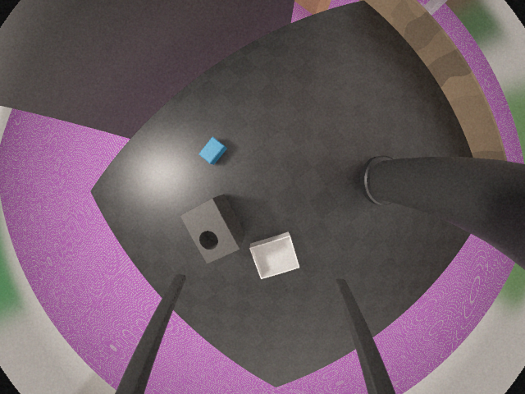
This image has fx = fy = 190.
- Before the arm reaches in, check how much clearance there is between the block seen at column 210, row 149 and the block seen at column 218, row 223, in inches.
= 2
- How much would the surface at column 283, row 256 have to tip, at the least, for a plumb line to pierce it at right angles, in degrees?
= 0
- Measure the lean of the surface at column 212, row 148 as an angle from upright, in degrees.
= 90
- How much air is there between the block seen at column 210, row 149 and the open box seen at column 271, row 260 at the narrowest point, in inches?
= 6
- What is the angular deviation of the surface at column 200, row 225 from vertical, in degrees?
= 90
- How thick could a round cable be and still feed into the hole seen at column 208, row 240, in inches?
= 1
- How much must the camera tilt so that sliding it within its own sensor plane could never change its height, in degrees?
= 5
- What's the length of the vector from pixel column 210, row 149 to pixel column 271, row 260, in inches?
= 8
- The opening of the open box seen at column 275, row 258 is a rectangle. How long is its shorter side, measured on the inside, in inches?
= 2
